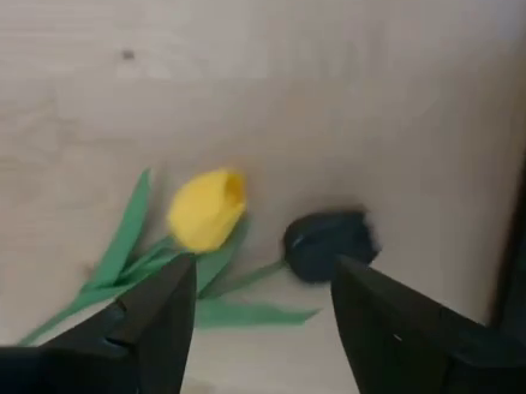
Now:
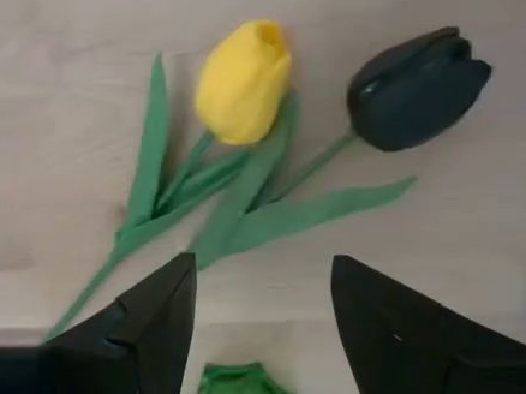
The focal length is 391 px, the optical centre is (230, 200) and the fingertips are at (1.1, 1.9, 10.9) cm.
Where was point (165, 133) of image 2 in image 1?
[139, 225]
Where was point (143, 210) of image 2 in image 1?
[109, 277]
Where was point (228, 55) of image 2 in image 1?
[200, 193]
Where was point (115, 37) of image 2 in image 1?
[116, 139]
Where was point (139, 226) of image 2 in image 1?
[102, 288]
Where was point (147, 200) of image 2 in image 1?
[114, 270]
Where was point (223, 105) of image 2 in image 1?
[191, 228]
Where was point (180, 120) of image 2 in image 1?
[153, 215]
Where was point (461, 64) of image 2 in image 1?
[360, 244]
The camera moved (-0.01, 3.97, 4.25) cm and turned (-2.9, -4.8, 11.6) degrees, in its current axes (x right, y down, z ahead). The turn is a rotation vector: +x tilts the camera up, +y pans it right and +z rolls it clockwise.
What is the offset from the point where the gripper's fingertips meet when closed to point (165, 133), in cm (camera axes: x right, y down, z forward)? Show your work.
Match in image 1: (139, 225)
Lens distortion: small
With the camera's turn undone = (139, 225) rotated by (2.9, 4.8, -11.6) degrees = (178, 219)
Disparity in y = 219 - 133 = 86 px
Pixels from centre = 219 - 200 = 19 px
Depth = (focal length × move down - pixels from centre × move ahead) / disparity = (391 × 3.97 - 19 × 4.25) / 86 = (1552.27 - 80.75) / 86 = 1471.52 / 86 = 17.1 cm
Right of the camera = (x - centre x) × depth / focal length = (165 - 230) × 17.1 / 391 = -2.8 cm
Down from the camera = (y - centre y) × depth / focal length = (133 - 200) × 17.1 / 391 = -2.9 cm
Offset = (right, down, depth) - fingertips = (-2.8, -2.9, 17.1) - (1.1, 1.9, 10.9) = (-3.9, -4.8, 6.2) cm
Between the fingers? no
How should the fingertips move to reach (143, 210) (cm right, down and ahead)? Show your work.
Match in image 1: (109, 277)
Lens distortion: small
With the camera's turn undone = (109, 277) rotated by (2.9, 4.8, -11.6) degrees = (160, 274)
Disparity in y = 274 - 210 = 64 px
Pixels from centre = 274 - 200 = 74 px
Depth = (focal length × move down - pixels from centre × move ahead) / disparity = (391 × 3.97 - 74 × 4.25) / 64 = (1552.27 - 314.5) / 64 = 1237.77 / 64 = 19.3 cm
Right of the camera = (x - centre x) × depth / focal length = (143 - 230) × 19.3 / 391 = -4.3 cm
Down from the camera = (y - centre y) × depth / focal length = (210 - 200) × 19.3 / 391 = 0.5 cm
Offset = (right, down, depth) - fingertips = (-4.3, 0.5, 19.3) - (1.1, 1.9, 10.9) = (-5.4, -1.4, 8.4) cm
Between the fingers? no
